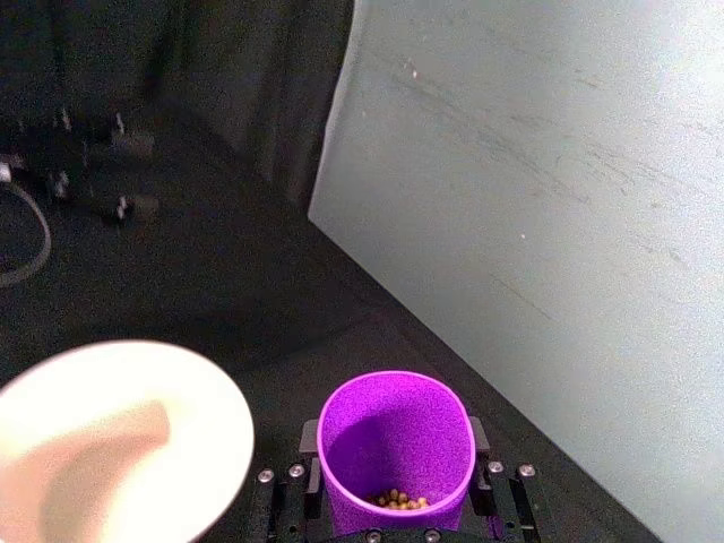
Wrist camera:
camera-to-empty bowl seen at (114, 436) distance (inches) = 12
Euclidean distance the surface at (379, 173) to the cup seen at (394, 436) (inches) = 31
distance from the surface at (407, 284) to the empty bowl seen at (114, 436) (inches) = 27
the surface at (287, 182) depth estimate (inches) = 39
